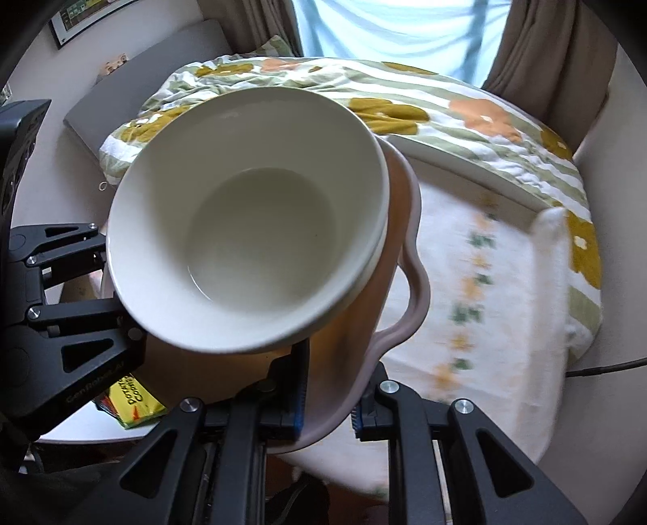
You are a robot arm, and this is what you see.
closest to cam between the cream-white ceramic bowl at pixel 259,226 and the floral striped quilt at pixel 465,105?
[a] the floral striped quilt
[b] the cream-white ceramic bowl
b
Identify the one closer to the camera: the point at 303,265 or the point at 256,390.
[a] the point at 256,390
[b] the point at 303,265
a
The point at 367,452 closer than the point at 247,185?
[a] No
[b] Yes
a
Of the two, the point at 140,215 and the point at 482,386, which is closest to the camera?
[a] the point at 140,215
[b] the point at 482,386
a
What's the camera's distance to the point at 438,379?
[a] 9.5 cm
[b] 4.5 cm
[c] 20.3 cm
c
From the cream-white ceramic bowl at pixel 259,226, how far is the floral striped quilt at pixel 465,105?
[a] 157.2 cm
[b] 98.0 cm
b
